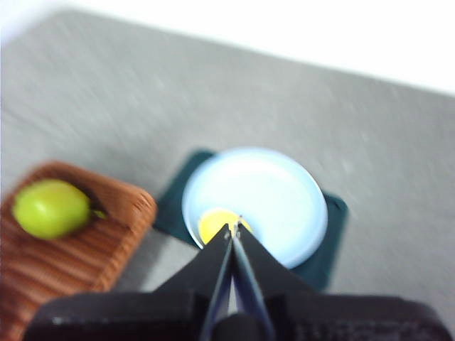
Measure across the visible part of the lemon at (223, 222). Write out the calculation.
True size ~ 6.0 cm
Edge pixels: (198, 229), (242, 218)
Size in the image = sqrt((242 - 198)**2 + (229 - 218)**2) = 45 px
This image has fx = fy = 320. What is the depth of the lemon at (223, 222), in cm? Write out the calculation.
Distance = focal length * true size / size in the image = 320 * 6.0 / 45 = 42.7 cm
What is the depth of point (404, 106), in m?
0.634
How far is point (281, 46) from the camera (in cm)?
73.6
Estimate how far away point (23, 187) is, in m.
0.432
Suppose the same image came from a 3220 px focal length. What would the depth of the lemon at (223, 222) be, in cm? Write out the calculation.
Distance = focal length * true size / size in the image = 3220 * 6.0 / 45 = 429.3 cm
